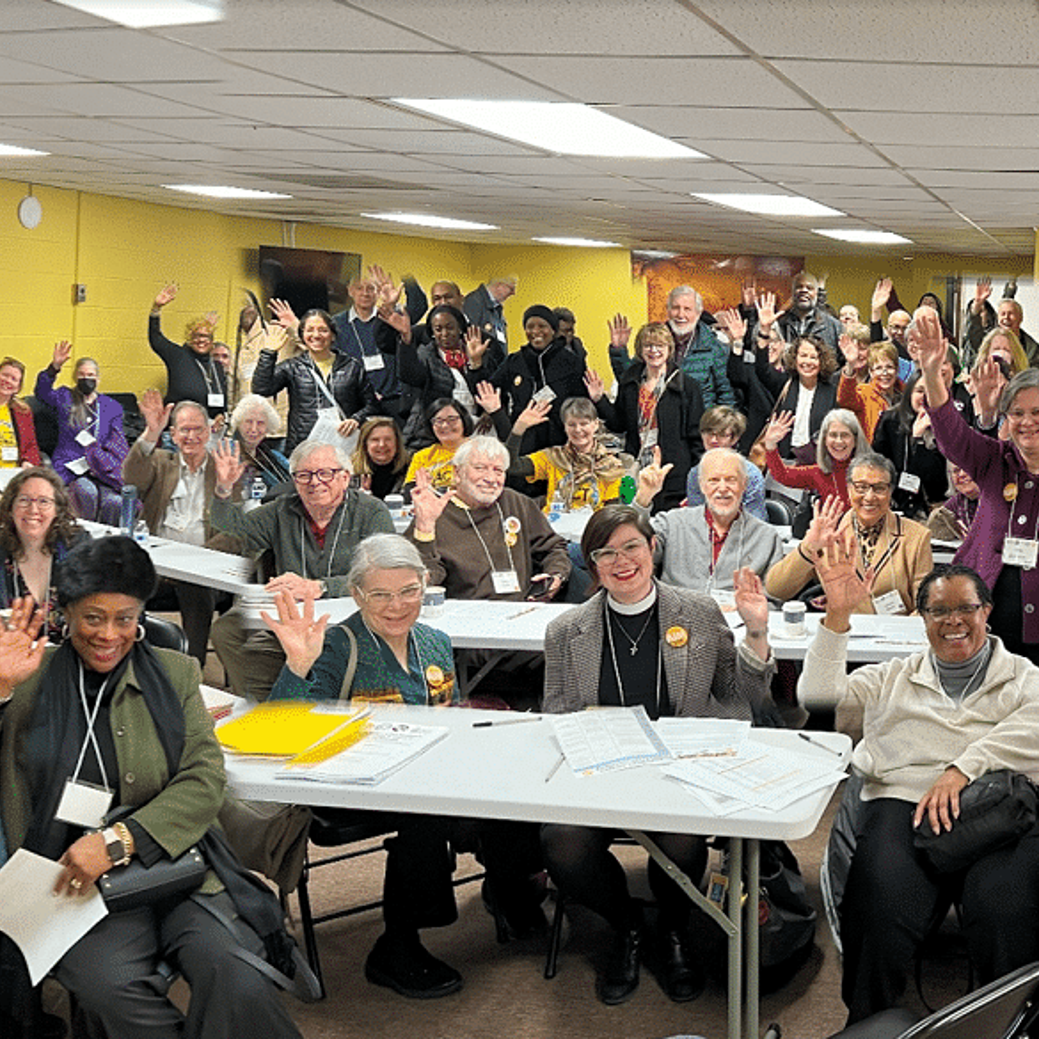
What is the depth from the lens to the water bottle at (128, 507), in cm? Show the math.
Opposite edges: (130, 484), (128, 536)
True size across the view ≈ 24.0 cm
Size in the image = √((130 − 128)² + (536 − 484)²) = 52 px
Focal length ≈ 1440 px
Distance from the camera = focal length × true size / size in the image = 1440 × 24.0 / 52 = 664.6 cm
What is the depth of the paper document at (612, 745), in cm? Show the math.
Opposite edges: (560, 750), (657, 733)
True size across the view ≈ 25.2 cm
Size in the image = √((657 − 560)² + (750 − 733)²) = 98 px
Distance from the camera = focal length × true size / size in the image = 1440 × 25.2 / 98 = 370.3 cm
